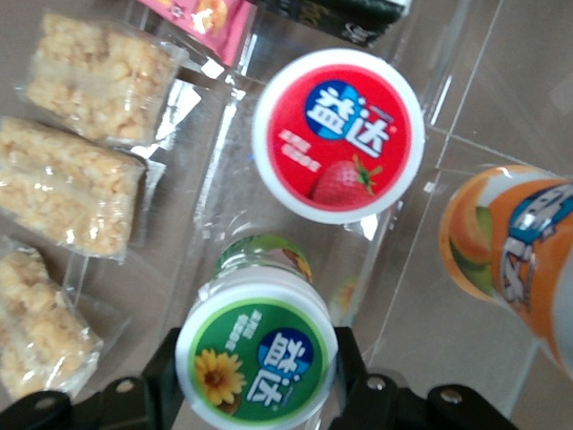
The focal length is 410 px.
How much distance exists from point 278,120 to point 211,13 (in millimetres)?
131

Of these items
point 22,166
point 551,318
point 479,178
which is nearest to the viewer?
point 551,318

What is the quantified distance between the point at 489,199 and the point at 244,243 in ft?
0.402

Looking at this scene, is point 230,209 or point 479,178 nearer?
point 479,178

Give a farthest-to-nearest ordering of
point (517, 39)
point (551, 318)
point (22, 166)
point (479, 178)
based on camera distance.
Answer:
point (517, 39) → point (22, 166) → point (479, 178) → point (551, 318)

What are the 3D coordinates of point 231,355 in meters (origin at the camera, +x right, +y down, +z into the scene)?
(-0.018, 0.046, 0.133)

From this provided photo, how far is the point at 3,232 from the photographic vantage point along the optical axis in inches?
11.84

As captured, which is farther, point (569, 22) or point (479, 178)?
point (569, 22)

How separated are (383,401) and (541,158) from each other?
0.916ft

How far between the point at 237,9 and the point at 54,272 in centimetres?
23.2

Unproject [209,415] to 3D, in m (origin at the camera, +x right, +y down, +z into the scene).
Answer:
(-0.026, 0.067, 0.137)

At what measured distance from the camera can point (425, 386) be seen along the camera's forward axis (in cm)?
33.1

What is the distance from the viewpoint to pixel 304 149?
12.8 cm

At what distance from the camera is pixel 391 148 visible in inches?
5.07

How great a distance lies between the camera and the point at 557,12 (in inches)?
11.17

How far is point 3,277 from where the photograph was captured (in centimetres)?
27.7

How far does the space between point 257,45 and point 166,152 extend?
3.90 inches

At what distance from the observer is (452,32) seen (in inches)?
11.19

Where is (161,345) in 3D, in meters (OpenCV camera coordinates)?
(-0.040, 0.042, 0.132)

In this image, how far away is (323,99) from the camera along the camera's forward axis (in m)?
0.125

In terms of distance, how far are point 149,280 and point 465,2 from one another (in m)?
0.307

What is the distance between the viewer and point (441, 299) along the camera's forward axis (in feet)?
1.043
